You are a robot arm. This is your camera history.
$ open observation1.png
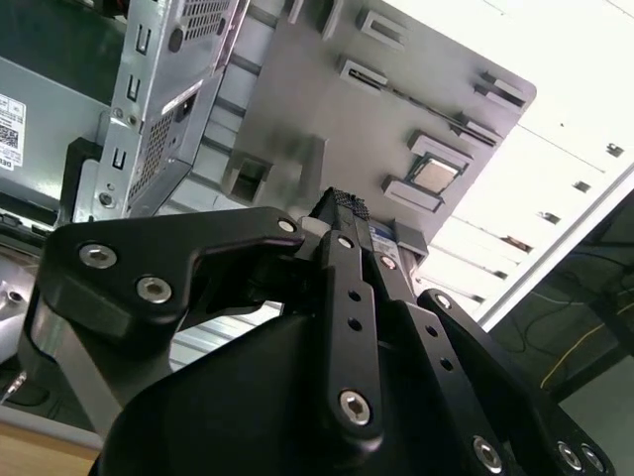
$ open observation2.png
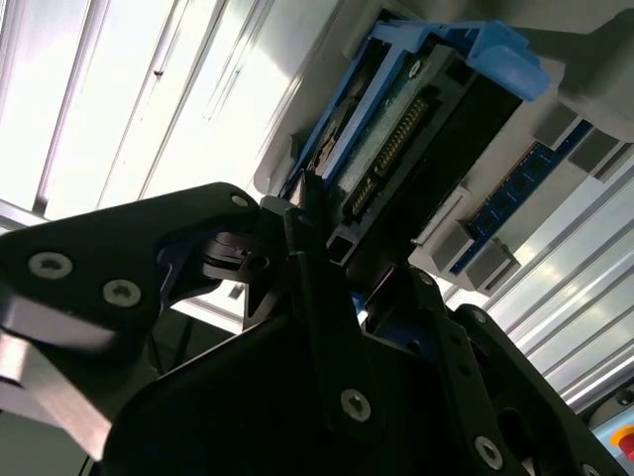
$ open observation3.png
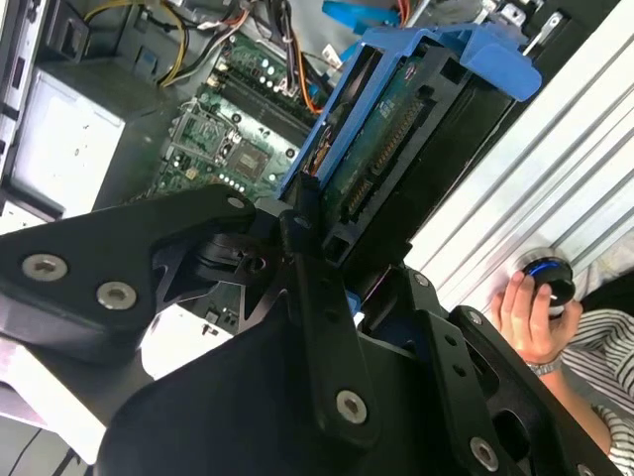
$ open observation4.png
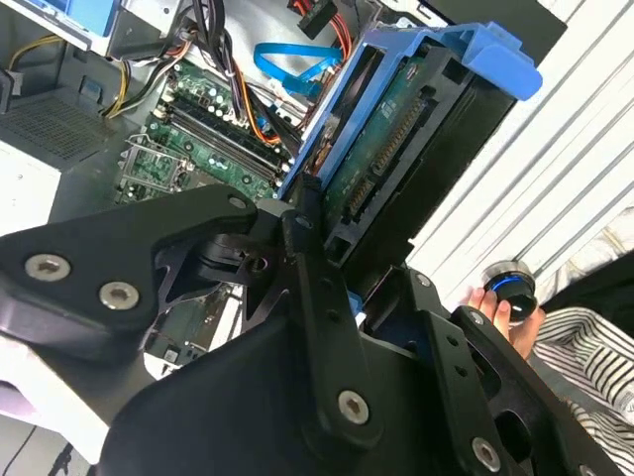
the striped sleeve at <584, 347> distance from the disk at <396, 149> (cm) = 85
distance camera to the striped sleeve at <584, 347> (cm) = 76
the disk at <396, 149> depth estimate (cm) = 11
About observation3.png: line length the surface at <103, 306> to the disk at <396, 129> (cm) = 9
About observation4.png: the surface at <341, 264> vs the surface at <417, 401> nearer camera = surface at <417, 401>
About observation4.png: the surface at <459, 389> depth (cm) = 8
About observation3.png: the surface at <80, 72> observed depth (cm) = 35
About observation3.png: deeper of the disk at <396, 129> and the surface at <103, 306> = disk at <396, 129>
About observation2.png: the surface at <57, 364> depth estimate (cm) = 6
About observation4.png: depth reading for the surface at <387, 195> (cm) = 12
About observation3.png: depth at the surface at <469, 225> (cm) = 52
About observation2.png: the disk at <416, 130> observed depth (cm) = 11
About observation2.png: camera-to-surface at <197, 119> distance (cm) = 26
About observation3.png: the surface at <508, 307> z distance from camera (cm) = 52
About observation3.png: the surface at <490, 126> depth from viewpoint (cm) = 11
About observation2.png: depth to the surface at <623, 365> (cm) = 40
